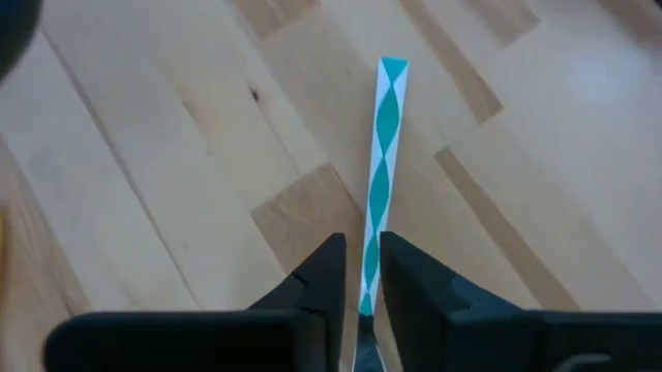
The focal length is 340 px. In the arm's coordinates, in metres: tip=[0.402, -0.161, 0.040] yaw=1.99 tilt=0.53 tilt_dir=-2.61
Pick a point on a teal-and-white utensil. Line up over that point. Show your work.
Teal-and-white utensil: at (378, 177)
Where the gripper would land: (362, 247)
Error right in the picture: about 0.008 m
Error up in the picture: about 0.033 m
Picture right, in the arm's axes = (cos(yaw), sin(yaw)) = (cos(1.99), sin(1.99)) = (-0.407, 0.913)
Picture up, in the arm's axes = (-sin(yaw), cos(yaw)) = (-0.913, -0.407)
Move = error right * picture right + error up * picture up = 0.008 * (-0.407, 0.913) + 0.033 * (-0.913, -0.407) = (-0.033, -0.006) m
Goal = tip + move = (0.402, -0.161) + (-0.033, -0.006) = (0.369, -0.167) m
Distance to move = sqrt((-0.033)^2 + (-0.006)^2) = 0.034 m
Lined up before moving (within 0.02 m)? 0.034 >= 0.02, so no
